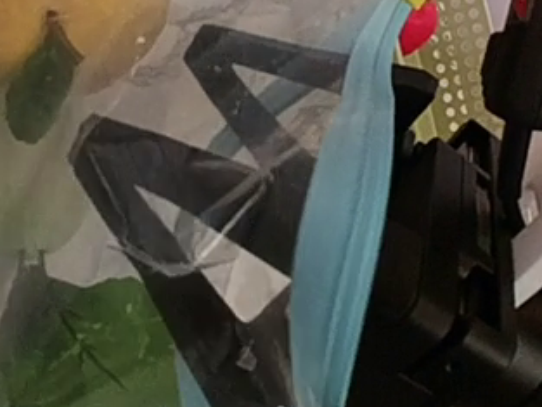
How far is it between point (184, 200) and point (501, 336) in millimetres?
74

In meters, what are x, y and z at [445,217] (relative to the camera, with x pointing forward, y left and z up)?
(0.126, -0.039, -0.003)

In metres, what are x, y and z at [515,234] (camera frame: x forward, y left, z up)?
(0.140, -0.062, -0.009)

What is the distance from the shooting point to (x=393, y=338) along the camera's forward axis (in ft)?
0.365

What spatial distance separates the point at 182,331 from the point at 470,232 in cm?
6.9

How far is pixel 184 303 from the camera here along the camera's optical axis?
0.430 ft

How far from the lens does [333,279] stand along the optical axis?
101 mm

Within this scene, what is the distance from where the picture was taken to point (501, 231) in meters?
0.137

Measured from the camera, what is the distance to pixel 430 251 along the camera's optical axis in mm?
115

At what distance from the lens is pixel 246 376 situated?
0.432ft

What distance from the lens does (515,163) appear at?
0.133 metres

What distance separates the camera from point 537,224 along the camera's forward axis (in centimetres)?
12.9

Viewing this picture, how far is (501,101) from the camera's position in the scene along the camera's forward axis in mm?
114

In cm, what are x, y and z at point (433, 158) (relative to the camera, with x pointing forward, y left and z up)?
(14.3, -4.1, 1.1)
